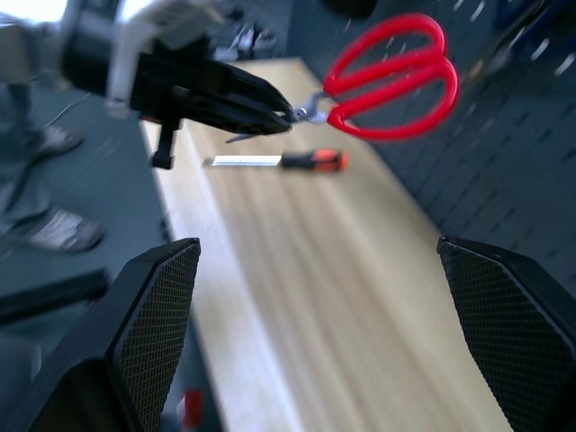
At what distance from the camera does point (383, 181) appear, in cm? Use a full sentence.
Looking through the camera, point (383, 181) is about 44.3 cm away.
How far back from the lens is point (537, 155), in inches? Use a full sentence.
Seen from the camera, point (537, 155) lies at a depth of 11.1 in.
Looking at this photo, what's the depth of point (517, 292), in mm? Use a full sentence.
From the viewpoint of this photo, point (517, 292) is 70 mm away.
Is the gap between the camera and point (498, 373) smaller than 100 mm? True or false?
true
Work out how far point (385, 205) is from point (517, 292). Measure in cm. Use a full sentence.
The 3D distance between point (385, 205) and point (517, 292) comes to 35.6 cm.
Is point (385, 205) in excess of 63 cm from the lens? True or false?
false
